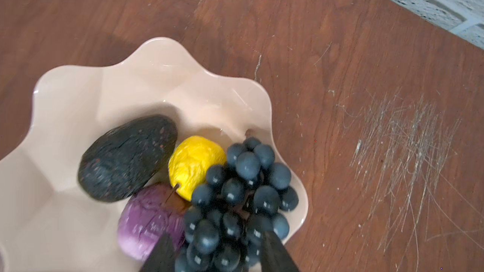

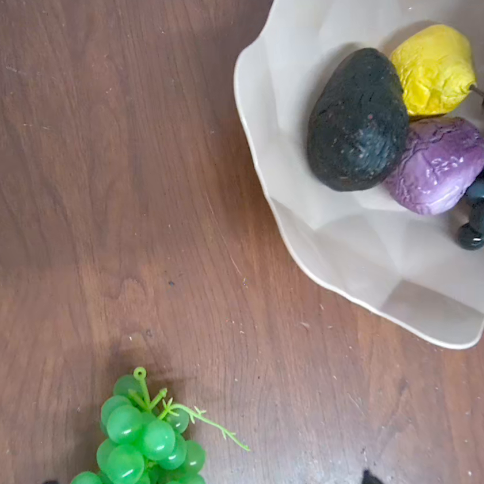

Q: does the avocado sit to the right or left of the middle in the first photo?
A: left
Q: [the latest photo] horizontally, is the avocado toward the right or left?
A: right
